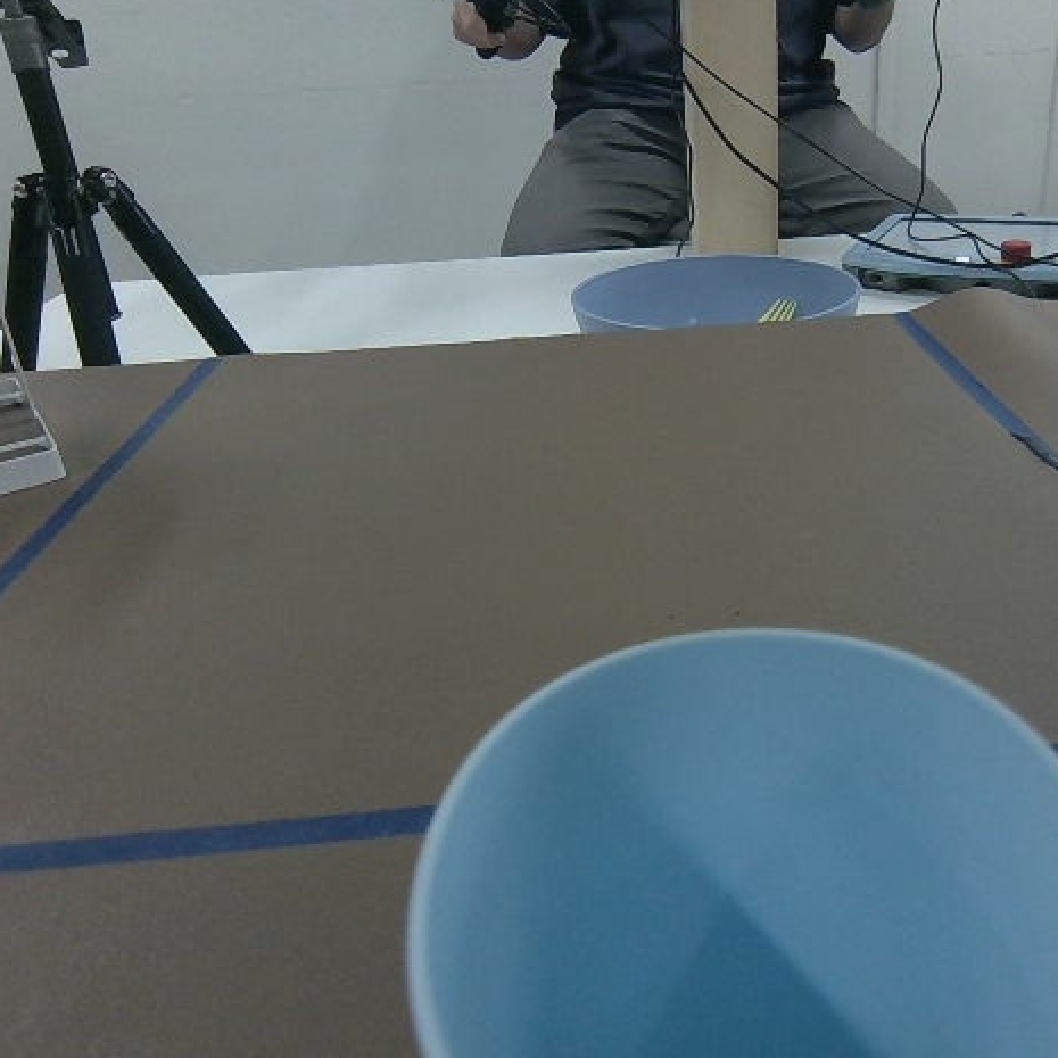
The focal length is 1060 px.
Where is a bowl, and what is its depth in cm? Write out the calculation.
Position in the image: (697, 290)
Opposite edges: (572, 299), (853, 279)
Size in pixels = sqrt((853 - 572)^2 + (299 - 279)^2) = 282 px
Physical size: about 19.8 cm
Distance from the camera = focal length * physical size / size in pixels = 1060 * 19.8 / 282 = 74.4 cm
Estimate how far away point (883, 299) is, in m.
1.025
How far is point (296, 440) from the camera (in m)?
0.493
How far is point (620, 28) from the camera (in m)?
1.482
